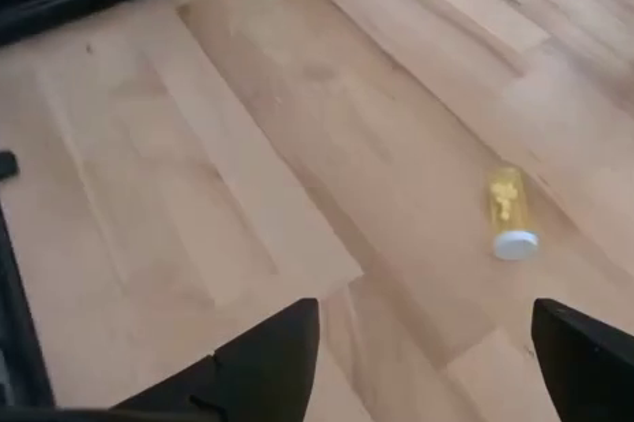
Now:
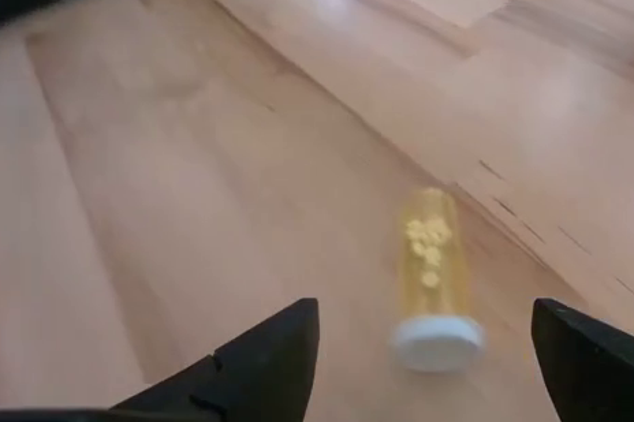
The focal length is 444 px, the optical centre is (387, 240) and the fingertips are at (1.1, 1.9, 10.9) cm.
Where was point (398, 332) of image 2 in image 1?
[493, 240]
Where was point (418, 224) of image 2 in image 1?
[500, 186]
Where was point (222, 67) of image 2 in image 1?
[349, 59]
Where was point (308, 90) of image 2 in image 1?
[416, 88]
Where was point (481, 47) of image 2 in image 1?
[530, 70]
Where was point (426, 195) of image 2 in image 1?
[506, 172]
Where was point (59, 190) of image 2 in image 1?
[256, 140]
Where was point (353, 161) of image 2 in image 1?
[452, 142]
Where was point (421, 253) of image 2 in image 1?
[500, 201]
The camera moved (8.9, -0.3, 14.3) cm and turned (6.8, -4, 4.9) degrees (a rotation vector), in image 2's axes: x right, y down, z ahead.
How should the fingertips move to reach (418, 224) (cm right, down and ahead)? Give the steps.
Same point in image 1: (500, 186)
Lens distortion: small
With the camera's turn undone = (500, 186) rotated by (-6.8, 4, -4.9) degrees = (530, 227)
Disparity in x = 530 - 418 = 112 px
Pixels from centre = 530 - 387 = 143 px
Depth = (focal length · move right - pixels from centre · move ahead) / disparity = (444 · 8.9 - 143 · 14.3) / 112 = (3951.6 - 2044.9) / 112 = 1906.7 / 112 = 17.0 cm
Right of the camera = (x - centre x) · depth / focal length = (418 - 387) · 17.0 / 444 = 1.2 cm
Down from the camera = (y - centre y) · depth / focal length = (224 - 240) · 17.0 / 444 = -0.6 cm
From the fingertips = (right, down, depth) - fingertips = (1.2, -0.6, 17.0) - (1.1, 1.9, 10.9) = (0.1, -2.5, 6.1) cm
Would closing now pinch that exact spot? no
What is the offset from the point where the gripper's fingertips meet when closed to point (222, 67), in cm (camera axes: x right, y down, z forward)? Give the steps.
Same point in image 1: (349, 59)
Lens distortion: small
With the camera's turn undone = (349, 59) rotated by (-6.8, 4, -4.9) degrees = (369, 121)
Disparity in x = 369 - 222 = 147 px
Pixels from centre = 369 - 387 = -18 px
Depth = (focal length · move right - pixels from centre · move ahead) / disparity = (444 · 8.9 - (-18) · 14.3) / 147 = (3951.6 - (-257.4)) / 147 = 4209 / 147 = 28.6 cm
Right of the camera = (x - centre x) · depth / focal length = (222 - 387) · 28.6 / 444 = -10.6 cm
Down from the camera = (y - centre y) · depth / focal length = (67 - 240) · 28.6 / 444 = -11.1 cm
From the fingertips = (right, down, depth) - fingertips = (-10.6, -11.1, 28.6) - (1.1, 1.9, 10.9) = (-11.7, -13.0, 17.7) cm
Would closing now pinch that exact spot? no
